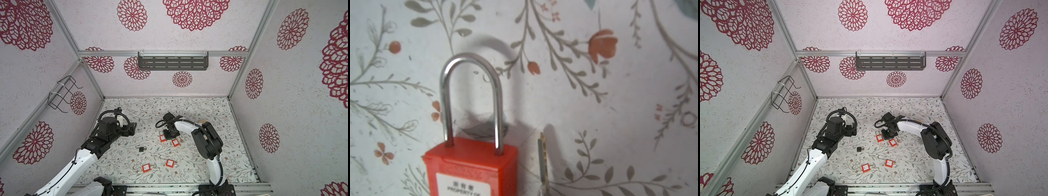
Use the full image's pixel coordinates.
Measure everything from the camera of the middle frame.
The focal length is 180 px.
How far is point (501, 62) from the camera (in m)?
0.084
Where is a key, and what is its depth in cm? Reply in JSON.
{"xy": [543, 163], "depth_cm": 9.1}
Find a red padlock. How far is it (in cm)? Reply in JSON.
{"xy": [472, 193], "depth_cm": 8.1}
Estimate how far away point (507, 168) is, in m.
0.080
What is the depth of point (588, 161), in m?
0.087
